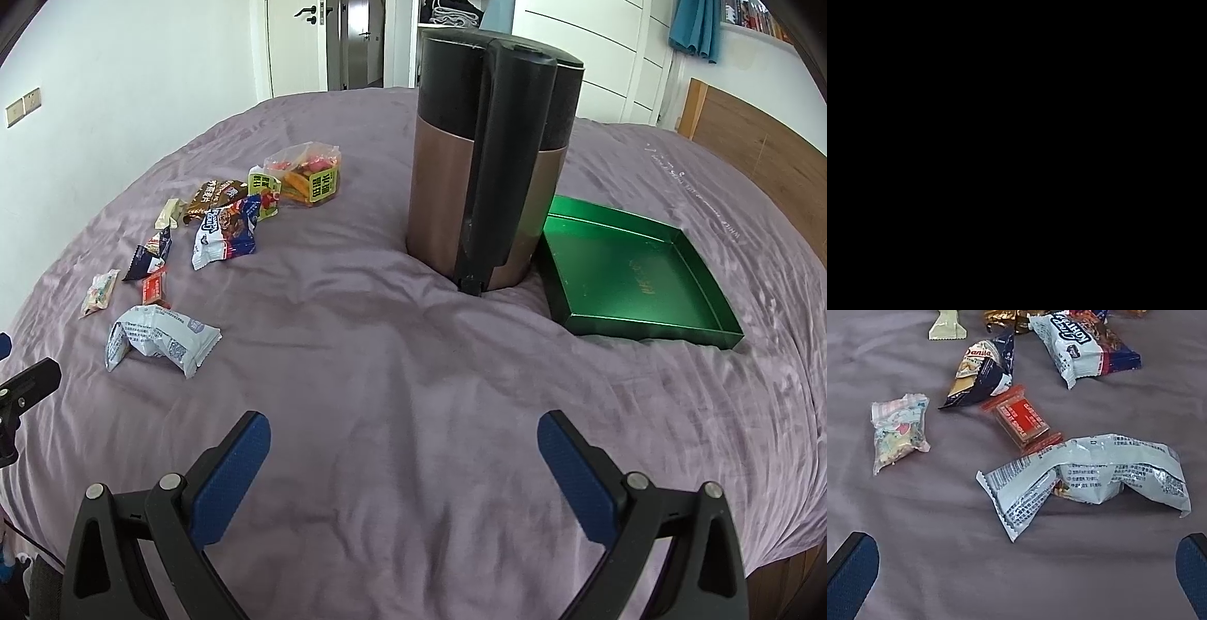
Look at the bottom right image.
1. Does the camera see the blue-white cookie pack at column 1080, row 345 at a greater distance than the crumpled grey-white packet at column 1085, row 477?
yes
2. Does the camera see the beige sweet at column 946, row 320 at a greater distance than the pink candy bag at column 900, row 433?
yes
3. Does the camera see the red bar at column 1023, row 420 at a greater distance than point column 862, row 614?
yes
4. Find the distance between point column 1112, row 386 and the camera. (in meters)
0.236
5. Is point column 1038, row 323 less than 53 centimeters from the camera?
yes
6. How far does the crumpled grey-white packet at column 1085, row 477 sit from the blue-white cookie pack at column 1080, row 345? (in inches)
4.7
